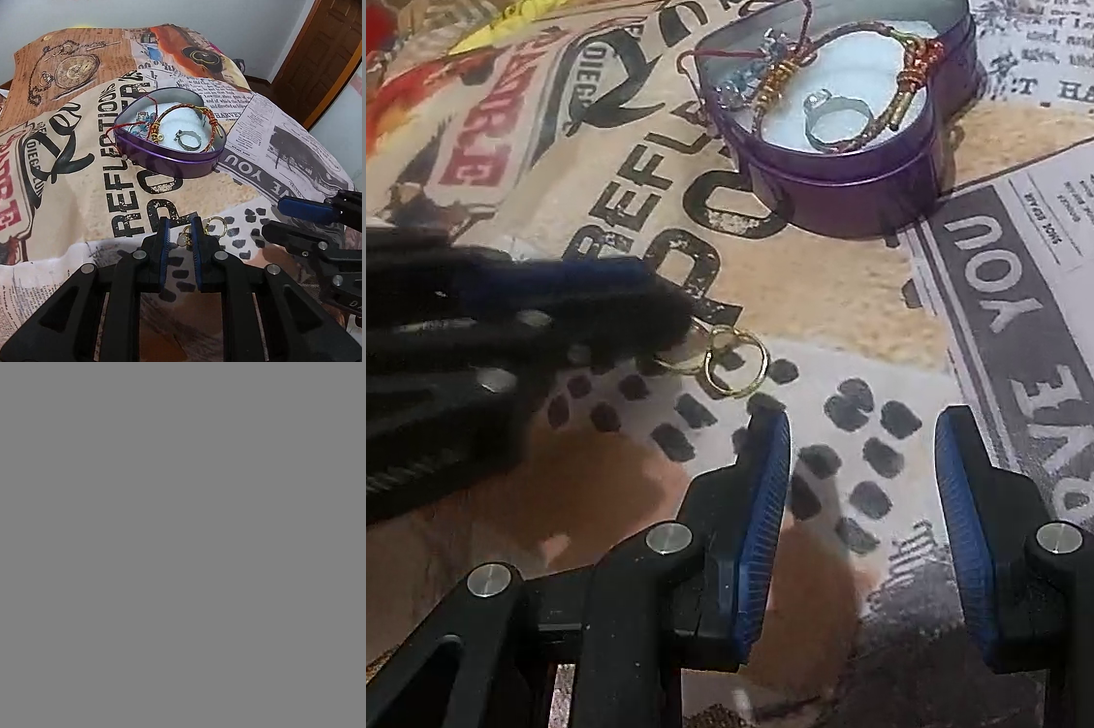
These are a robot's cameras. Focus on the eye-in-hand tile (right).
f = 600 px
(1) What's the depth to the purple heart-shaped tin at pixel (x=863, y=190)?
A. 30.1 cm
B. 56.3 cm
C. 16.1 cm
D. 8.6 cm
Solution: C.
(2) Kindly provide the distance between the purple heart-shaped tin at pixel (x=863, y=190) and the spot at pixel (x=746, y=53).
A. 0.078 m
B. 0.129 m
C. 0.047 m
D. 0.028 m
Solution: A.
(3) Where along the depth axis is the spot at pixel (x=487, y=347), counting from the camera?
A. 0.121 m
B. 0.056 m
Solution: A.
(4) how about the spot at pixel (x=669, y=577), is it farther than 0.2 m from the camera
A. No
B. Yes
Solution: A.
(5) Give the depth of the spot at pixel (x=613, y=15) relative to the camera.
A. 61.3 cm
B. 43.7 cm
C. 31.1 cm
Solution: B.
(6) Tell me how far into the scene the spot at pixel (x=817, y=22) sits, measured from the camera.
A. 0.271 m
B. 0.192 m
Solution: B.
